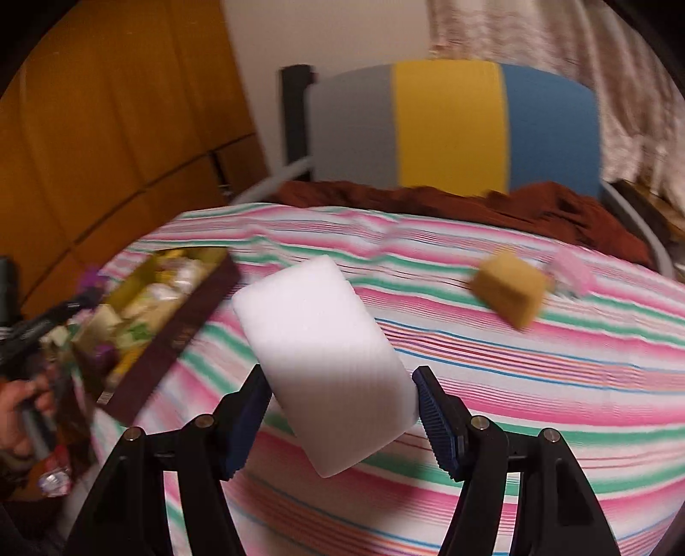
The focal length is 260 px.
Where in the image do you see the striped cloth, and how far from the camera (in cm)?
(535, 385), 16.3 cm

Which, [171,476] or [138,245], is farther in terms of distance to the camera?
[138,245]

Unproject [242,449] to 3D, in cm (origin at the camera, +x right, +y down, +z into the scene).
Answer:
(-3.2, 4.9, 7.2)

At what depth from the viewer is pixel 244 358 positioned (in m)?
0.24

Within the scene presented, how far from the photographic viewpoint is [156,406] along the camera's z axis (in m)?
0.21

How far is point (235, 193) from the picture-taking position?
1170 millimetres

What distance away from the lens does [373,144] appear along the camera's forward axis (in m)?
0.79

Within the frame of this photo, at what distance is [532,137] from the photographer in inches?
20.42

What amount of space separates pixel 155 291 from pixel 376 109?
0.84 metres

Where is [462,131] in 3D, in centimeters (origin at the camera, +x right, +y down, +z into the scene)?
(37.2, -51.5, 62.3)

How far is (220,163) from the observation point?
1.04 m

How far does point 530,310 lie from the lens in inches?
7.40

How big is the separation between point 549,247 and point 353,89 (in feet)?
2.71

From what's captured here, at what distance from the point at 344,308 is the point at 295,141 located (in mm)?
1140

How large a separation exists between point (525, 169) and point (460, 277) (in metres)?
0.66

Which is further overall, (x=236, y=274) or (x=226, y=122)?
(x=226, y=122)

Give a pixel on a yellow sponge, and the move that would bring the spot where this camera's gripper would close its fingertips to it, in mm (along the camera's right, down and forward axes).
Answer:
(510, 287), offset (148, -47, 70)

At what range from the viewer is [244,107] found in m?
1.07

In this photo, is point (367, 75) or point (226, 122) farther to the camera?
point (226, 122)

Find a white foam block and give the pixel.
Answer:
(321, 351)
